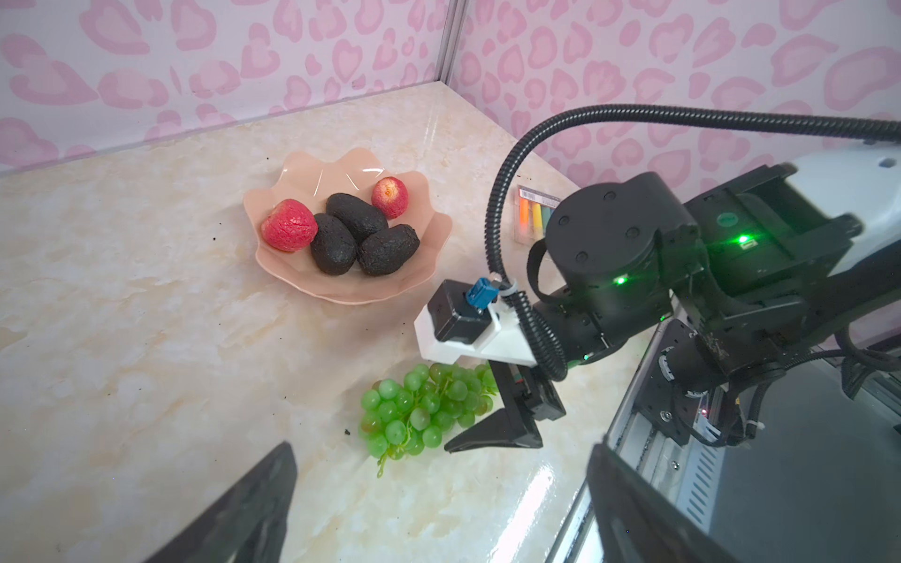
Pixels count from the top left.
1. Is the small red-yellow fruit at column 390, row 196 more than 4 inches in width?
No
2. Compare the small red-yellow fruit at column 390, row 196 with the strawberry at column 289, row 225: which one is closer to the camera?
The strawberry
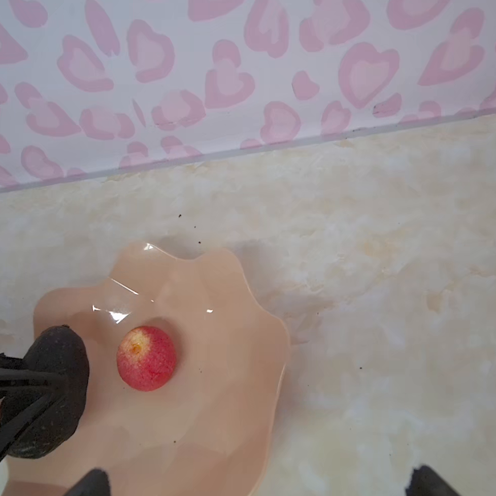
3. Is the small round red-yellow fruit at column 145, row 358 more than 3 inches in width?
No
